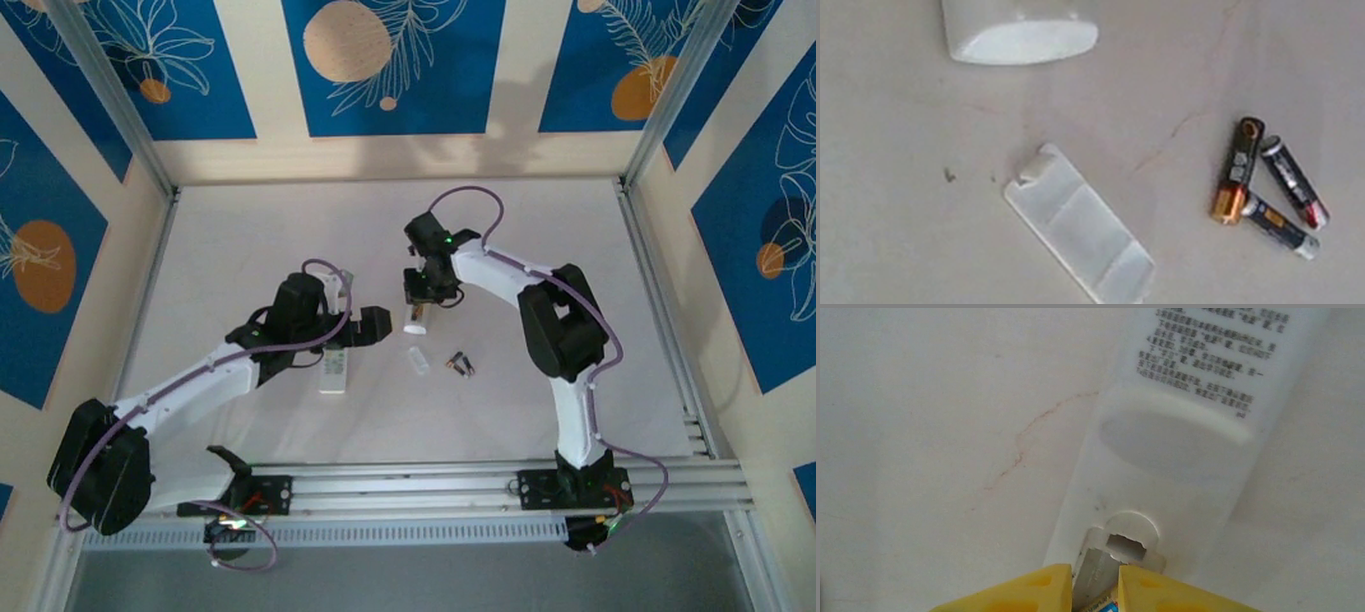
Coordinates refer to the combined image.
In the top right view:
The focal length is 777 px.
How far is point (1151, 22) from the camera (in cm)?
29.1
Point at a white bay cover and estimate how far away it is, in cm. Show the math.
Location: (1080, 232)
Edge pixels: (1055, 256), (1109, 210)
Apparent size = √((1109 - 1055)² + (256 - 210)²) = 71 px
Physical size ≈ 2.4 cm
Depth = focal length × physical size / apparent size = 777 × 2.4 / 71 = 26.3 cm
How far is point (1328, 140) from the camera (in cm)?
34.1
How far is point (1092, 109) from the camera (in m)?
0.267
